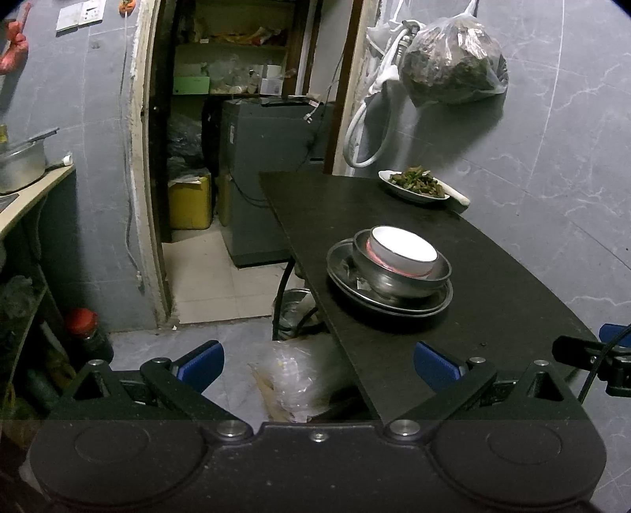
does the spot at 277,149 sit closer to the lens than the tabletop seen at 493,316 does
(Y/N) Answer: N.
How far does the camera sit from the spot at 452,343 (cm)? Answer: 31.9
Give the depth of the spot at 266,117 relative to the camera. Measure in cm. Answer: 116.8
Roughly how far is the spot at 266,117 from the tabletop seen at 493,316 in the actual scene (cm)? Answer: 118.9
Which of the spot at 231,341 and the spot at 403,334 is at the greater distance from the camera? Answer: spot at 231,341
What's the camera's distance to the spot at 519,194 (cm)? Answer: 53.8
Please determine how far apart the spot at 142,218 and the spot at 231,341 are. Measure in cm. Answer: 62.5
